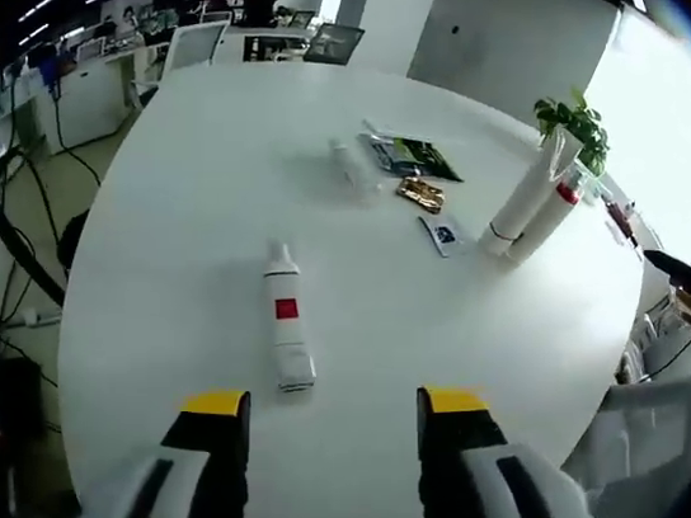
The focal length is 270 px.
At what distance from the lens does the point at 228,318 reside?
0.192m

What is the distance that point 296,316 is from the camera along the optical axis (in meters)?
0.177

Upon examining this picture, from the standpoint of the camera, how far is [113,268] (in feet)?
0.610

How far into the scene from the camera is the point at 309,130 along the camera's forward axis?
402mm

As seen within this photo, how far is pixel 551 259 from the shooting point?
355mm

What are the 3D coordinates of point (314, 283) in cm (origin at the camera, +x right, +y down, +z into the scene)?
(-2.7, 2.1, 22.9)

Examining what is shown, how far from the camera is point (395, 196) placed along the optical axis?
1.098 ft

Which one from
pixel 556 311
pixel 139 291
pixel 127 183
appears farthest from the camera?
pixel 556 311

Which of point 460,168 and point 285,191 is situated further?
point 460,168

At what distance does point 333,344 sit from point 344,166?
0.211m

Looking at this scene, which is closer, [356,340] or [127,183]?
[356,340]

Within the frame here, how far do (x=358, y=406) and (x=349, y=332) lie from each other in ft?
0.199

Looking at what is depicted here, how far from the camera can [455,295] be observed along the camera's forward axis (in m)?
0.256

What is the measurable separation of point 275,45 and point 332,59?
4.612 feet

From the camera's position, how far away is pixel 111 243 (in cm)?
20.0

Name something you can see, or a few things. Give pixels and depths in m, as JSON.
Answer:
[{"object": "dark packet", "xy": [409, 156], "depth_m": 0.410}, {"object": "red label", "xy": [287, 307], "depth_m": 0.179}, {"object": "small card", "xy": [441, 234], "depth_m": 0.305}, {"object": "gold sachet", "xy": [421, 193], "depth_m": 0.347}]

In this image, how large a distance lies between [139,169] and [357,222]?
30.8 cm

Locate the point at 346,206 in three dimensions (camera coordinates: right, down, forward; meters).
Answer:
(0.001, -0.060, 0.300)
